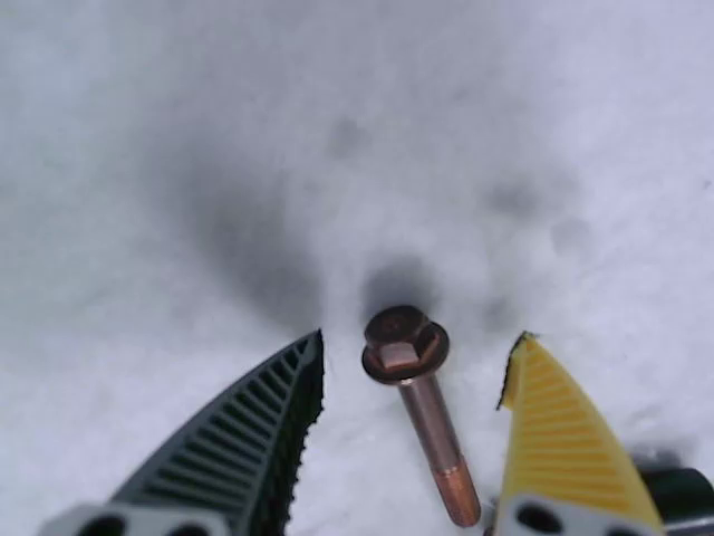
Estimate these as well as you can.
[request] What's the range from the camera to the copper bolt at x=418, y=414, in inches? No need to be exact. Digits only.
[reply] 5
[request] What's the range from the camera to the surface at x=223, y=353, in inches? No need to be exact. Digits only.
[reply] 5
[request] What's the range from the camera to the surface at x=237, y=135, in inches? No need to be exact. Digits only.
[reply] 4
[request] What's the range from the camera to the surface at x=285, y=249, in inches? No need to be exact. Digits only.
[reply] 4
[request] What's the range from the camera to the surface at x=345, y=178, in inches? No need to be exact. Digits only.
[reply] 4
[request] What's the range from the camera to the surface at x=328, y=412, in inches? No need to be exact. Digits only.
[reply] 5
